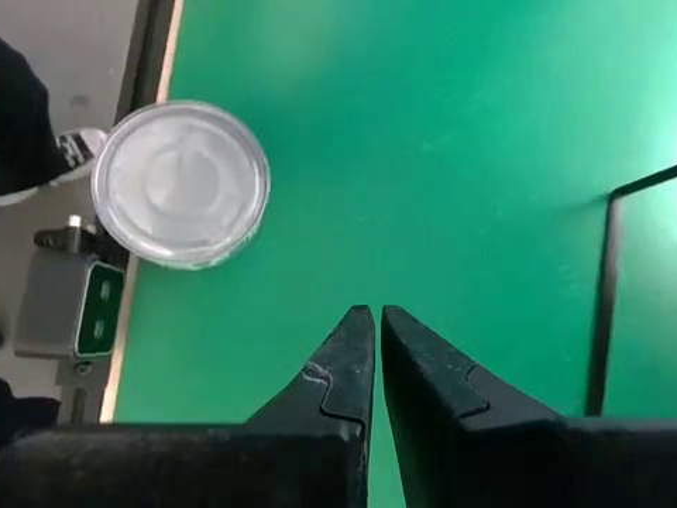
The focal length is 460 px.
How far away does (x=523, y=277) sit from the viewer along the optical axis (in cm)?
29.6

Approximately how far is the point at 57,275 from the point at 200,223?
6.6 centimetres

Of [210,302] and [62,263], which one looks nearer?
[62,263]

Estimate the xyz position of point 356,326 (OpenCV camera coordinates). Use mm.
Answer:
(4, 14, 91)

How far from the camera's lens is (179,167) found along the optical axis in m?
0.23

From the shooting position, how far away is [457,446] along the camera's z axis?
2.29 inches

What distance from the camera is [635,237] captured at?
1.037 feet

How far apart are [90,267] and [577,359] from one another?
0.937 feet

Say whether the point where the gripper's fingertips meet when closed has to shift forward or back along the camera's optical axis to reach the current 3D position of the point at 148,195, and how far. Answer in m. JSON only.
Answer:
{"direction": "forward", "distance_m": 0.114}

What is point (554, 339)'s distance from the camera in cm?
29.2

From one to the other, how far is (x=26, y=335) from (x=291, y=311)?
0.419 feet

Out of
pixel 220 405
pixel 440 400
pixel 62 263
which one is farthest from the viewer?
pixel 220 405

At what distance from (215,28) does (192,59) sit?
27 mm

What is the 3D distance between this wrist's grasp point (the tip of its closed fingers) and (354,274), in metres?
0.17

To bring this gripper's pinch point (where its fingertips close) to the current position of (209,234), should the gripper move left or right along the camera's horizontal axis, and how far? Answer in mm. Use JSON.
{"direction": "left", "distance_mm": 75}

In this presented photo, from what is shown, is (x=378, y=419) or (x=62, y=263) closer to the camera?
(x=62, y=263)

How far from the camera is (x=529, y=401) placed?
6.3 centimetres

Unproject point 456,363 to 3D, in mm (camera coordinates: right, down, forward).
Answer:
(19, 18, 74)

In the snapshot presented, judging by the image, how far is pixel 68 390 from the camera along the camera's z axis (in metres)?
0.24

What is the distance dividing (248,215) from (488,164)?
0.555 ft

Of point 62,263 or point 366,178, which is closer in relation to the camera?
point 62,263

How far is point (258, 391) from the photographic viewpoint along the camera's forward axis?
25.6cm

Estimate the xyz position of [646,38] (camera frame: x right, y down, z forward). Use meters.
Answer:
(0.239, -0.167, 0.348)

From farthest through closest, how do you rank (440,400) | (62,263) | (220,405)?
1. (220,405)
2. (62,263)
3. (440,400)

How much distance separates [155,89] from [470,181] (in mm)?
205

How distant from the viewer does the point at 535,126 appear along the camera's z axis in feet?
1.04

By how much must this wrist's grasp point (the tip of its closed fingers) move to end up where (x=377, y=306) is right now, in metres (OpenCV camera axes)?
(0.011, 0.013, 0.167)
